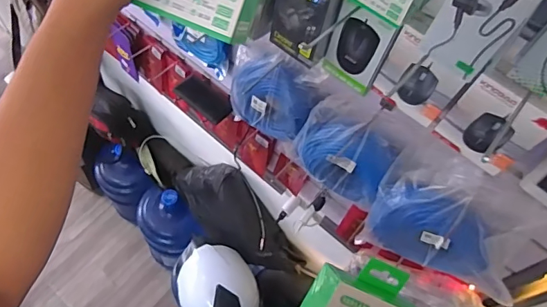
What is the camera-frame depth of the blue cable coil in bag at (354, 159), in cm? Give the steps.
Edges: (304, 123), (389, 169)
True span across the line of sight ≈ 16.3 cm
Span in the image = sqrt((389 - 304)^2 + (169 - 123)^2) = 97 px
Focal length ≈ 450 px
Depth = focal length * true span / span in the image = 450 * 16.3 / 97 = 75.6 cm
